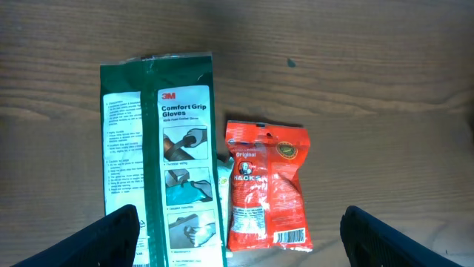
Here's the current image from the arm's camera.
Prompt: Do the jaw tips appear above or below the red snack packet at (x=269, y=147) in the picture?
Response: Below

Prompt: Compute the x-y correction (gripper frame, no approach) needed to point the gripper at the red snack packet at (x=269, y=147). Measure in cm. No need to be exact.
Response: Right by 4 centimeters / down by 8 centimeters

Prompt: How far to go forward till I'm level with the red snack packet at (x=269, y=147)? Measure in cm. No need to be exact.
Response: 19 centimeters

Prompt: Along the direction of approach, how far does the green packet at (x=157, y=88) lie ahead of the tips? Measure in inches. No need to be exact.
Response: 8 inches

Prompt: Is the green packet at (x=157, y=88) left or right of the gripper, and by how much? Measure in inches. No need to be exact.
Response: Left by 4 inches

